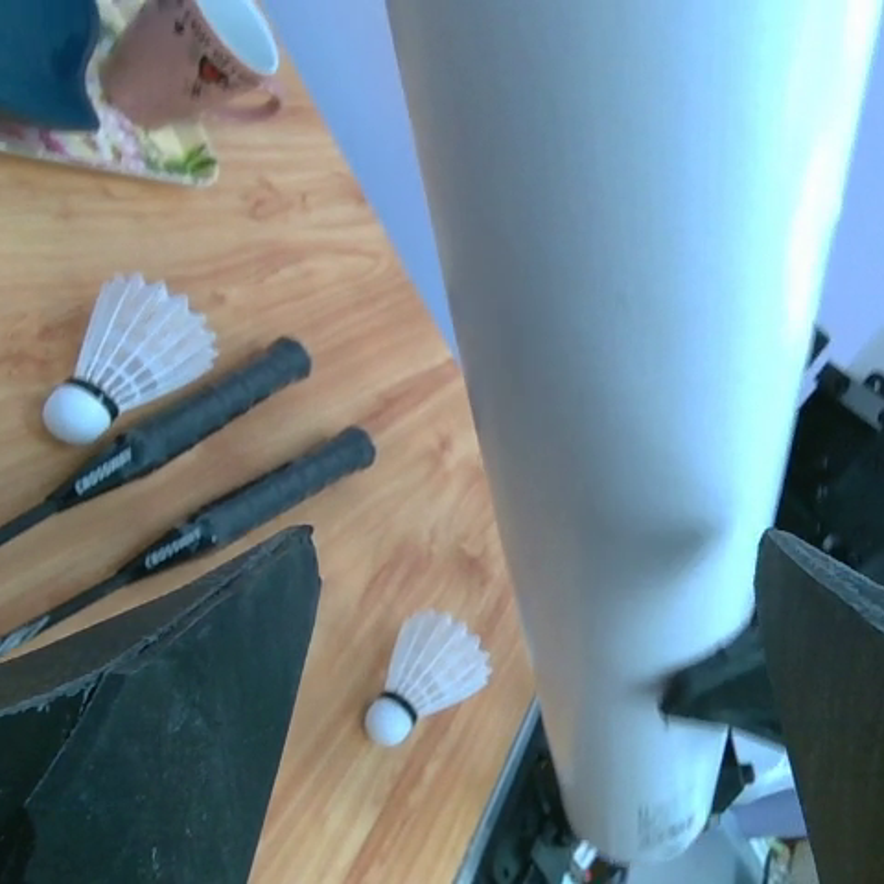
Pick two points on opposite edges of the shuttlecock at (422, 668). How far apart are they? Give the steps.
Actual size: about 6.8 cm
Edges: (374, 700), (472, 635)
Size in pixels = sqrt((472 - 374)^2 + (700 - 635)^2) = 118 px
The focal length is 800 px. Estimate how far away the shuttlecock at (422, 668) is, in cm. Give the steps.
Distance from the camera = focal length * actual size / size in pixels = 800 * 6.8 / 118 = 46.1 cm
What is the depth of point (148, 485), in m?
0.391
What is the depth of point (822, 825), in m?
0.114
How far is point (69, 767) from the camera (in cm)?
7.1
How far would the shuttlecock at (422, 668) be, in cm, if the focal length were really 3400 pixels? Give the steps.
Distance from the camera = focal length * actual size / size in pixels = 3400 * 6.8 / 118 = 195.9 cm
